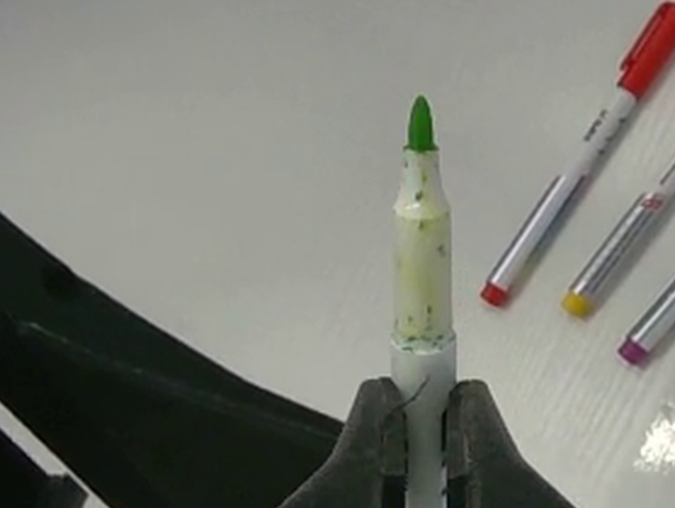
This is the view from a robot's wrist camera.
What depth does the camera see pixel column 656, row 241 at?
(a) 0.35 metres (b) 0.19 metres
(a) 0.35 metres
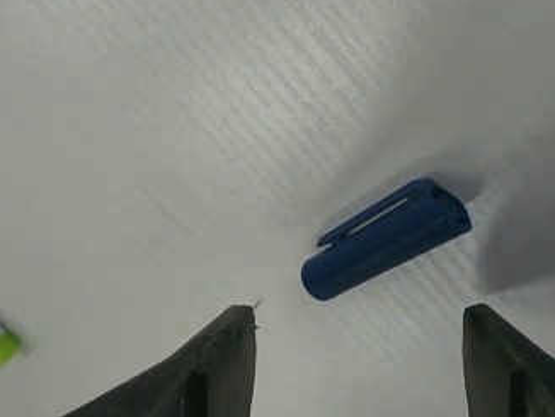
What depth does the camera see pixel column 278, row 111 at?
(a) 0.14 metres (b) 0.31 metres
(a) 0.14 metres
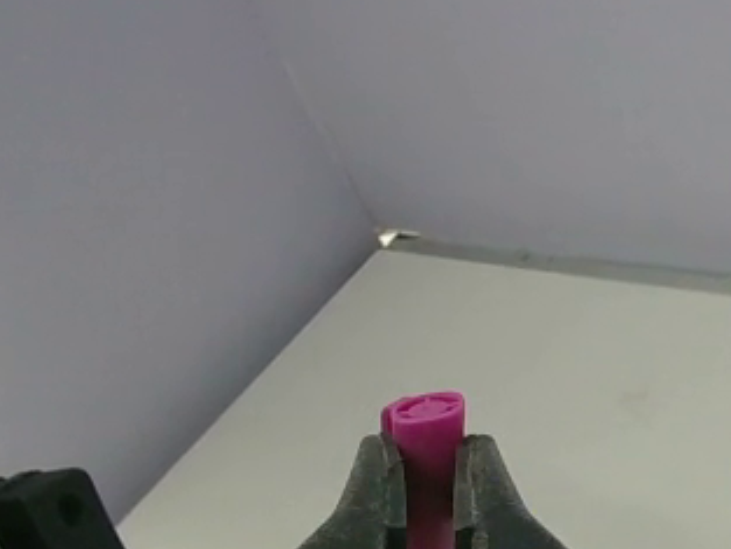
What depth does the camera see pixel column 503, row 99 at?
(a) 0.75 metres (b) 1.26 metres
(a) 0.75 metres
